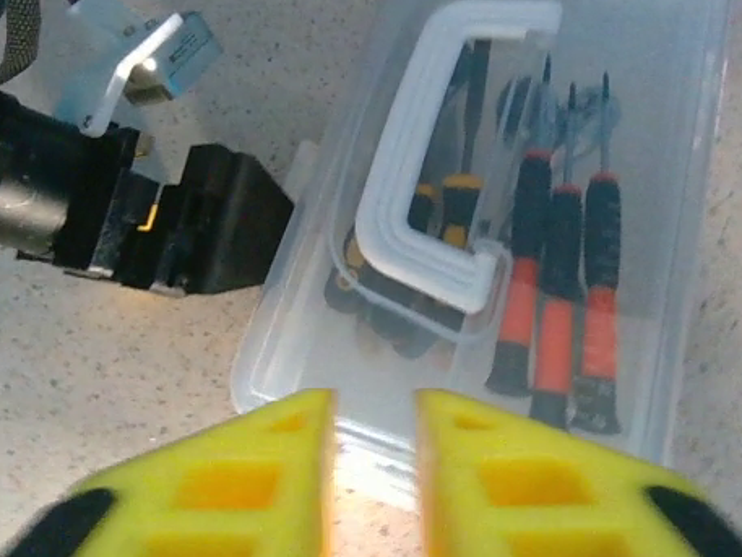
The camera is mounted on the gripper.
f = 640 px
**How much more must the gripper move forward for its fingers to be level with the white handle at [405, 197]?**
14.3 centimeters

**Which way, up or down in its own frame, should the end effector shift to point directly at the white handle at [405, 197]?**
down

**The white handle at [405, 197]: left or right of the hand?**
right

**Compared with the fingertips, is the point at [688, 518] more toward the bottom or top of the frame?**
bottom

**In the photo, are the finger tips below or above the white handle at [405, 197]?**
below

